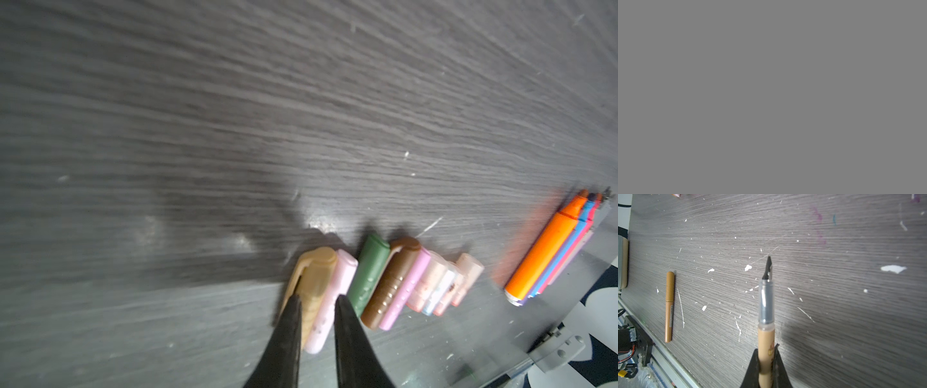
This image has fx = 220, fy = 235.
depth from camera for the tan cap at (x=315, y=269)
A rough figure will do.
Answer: 9 cm.
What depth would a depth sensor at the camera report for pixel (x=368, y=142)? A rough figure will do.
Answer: 9 cm.
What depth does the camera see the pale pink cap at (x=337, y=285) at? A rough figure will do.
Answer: 10 cm.
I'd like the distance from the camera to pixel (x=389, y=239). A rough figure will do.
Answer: 12 cm.
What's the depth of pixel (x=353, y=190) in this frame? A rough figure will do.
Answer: 10 cm.
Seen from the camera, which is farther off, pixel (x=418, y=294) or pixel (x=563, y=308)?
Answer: Pixel (x=563, y=308).
